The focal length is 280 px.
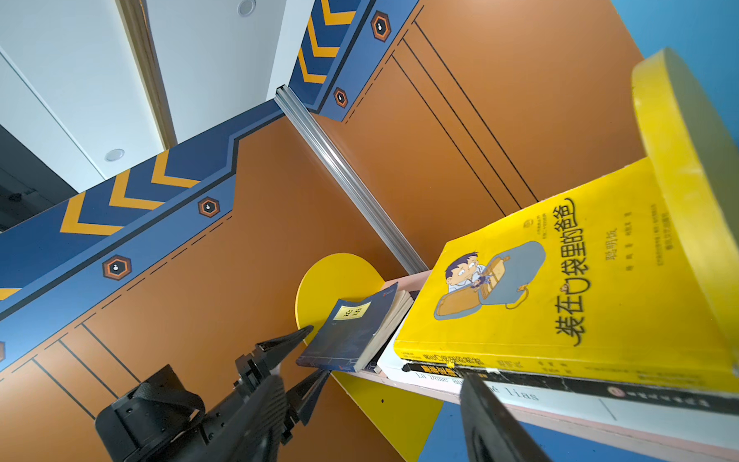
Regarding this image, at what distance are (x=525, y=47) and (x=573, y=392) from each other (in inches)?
16.88

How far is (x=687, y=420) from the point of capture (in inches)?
4.81

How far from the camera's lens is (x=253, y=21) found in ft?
6.777

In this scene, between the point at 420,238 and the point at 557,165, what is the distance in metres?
0.396

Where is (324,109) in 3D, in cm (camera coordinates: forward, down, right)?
(74.6, -30.4, -12.0)

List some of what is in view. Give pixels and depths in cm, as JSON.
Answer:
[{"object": "black book", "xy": [586, 386], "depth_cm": 14.5}]

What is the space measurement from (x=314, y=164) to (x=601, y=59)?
640 millimetres

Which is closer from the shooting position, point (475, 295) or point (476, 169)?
point (475, 295)

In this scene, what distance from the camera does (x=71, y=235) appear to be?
528 millimetres

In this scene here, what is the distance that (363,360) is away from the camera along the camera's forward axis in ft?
1.143

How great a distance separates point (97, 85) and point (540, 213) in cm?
233.6

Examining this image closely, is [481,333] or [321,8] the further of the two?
[321,8]

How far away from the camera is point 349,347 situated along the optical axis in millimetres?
388

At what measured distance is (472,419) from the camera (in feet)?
0.277

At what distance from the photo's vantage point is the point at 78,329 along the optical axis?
505mm

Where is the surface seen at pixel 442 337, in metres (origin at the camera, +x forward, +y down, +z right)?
(0.224, 0.080, 0.059)

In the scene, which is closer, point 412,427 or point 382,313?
point 382,313

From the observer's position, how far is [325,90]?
705mm
